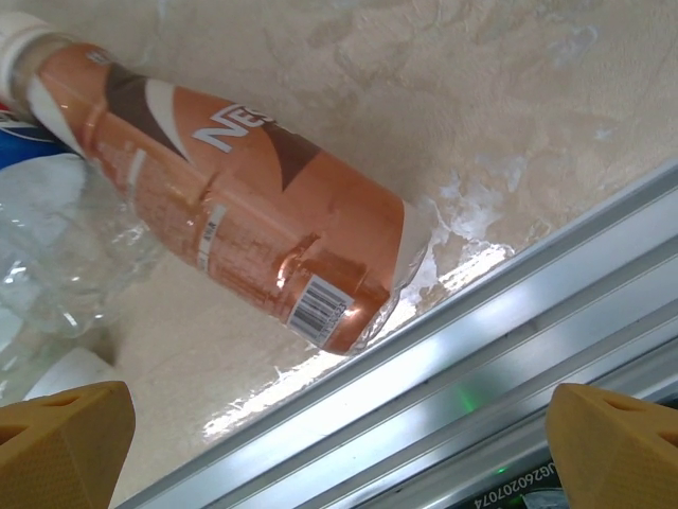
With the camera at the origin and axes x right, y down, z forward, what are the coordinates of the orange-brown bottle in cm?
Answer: (-2.7, -1.6, 12.0)
